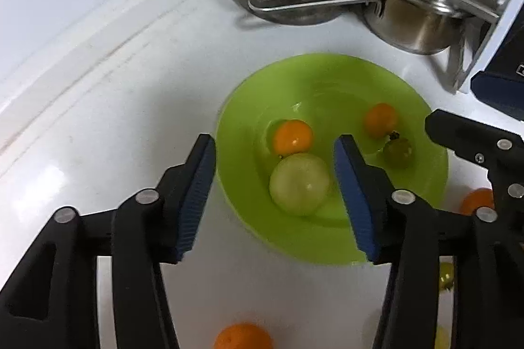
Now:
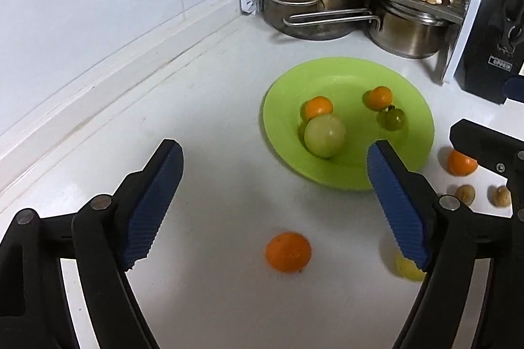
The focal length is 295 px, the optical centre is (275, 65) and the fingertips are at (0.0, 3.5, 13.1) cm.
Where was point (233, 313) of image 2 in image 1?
out of view
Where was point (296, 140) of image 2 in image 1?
[259, 186]
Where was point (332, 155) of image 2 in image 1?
[309, 213]
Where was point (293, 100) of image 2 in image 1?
[260, 118]
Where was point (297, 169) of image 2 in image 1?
[259, 236]
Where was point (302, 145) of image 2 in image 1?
[268, 195]
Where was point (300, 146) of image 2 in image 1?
[265, 196]
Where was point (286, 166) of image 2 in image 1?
[244, 229]
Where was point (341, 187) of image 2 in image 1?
[319, 264]
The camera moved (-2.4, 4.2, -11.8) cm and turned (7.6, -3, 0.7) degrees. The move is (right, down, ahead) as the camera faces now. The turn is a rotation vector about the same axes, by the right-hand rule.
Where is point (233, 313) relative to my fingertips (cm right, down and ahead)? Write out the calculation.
In image 1: out of view, so can't triangulate
Depth ~ 19.0 cm
Right of the camera ~ -3.7 cm
Down from the camera ~ 22.0 cm
Offset = (right, down, depth) - fingertips = (-3.7, 22.0, 19.0) - (0.0, 3.5, 13.1) = (-3.7, 18.5, 5.9) cm
Between the fingers? no
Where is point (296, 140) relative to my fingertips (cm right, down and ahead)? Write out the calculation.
In image 1: (259, 186)
Lens distortion: small
Without the rotation = (259, 186) rotated by (-7.6, 3, -0.7) degrees = (276, 235)
Parallax in y = 235 - 140 = 95 px
Pixels from centre = 235 - 65 = 170 px
Depth = (focal length * move down - pixels from centre * move ahead) / parallax = (295 * 4.2 - 170 * (-11.8)) / 95 = (1239 - (-2006)) / 95 = 3245 / 95 = 34.2 cm
Right of the camera ~ 2.5 cm
Down from the camera ~ 8.9 cm
Offset = (right, down, depth) - fingertips = (2.5, 8.9, 34.2) - (0.0, 3.5, 13.1) = (2.5, 5.4, 21.1) cm
Between the fingers? no
